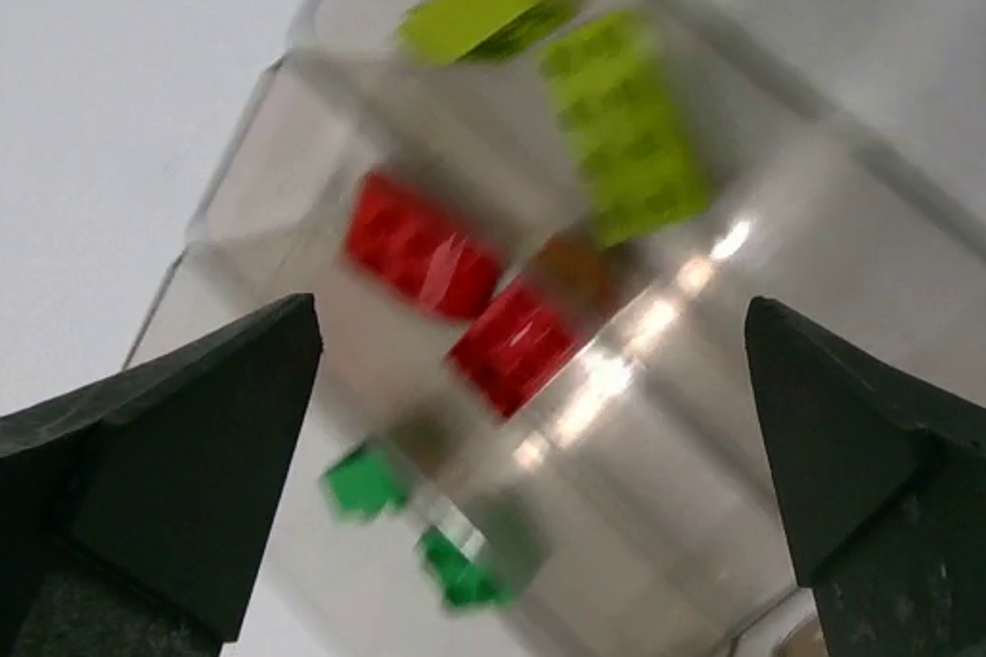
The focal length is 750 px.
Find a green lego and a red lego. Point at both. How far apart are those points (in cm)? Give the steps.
Green lego: at (364, 483), depth ≈ 27.0 cm
Red lego: at (403, 238), depth ≈ 26.1 cm
Gap across the image ≈ 9.0 cm
Depth gap = 27.0 − 26.1 = 0.9 cm
Straight-line distance = √(gap across the image² + depth gap²) = √(9.0² + 0.9²) = 9.0 cm
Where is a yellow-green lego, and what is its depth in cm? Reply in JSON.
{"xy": [510, 2], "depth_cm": 21.4}
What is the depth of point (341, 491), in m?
0.28
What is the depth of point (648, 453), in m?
0.26
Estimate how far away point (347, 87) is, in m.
0.27
